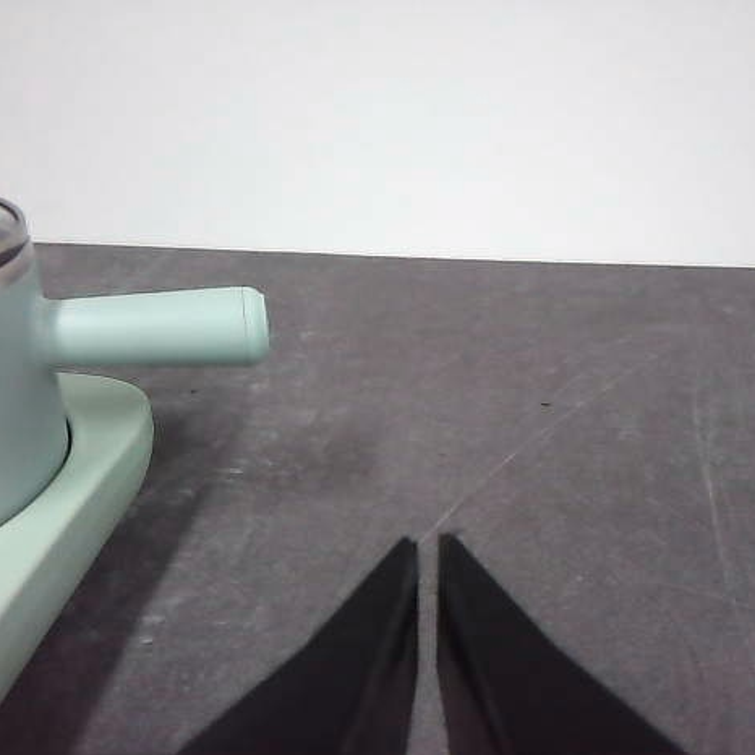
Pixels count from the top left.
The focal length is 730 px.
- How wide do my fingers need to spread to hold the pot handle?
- 27mm
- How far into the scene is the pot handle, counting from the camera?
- 278mm
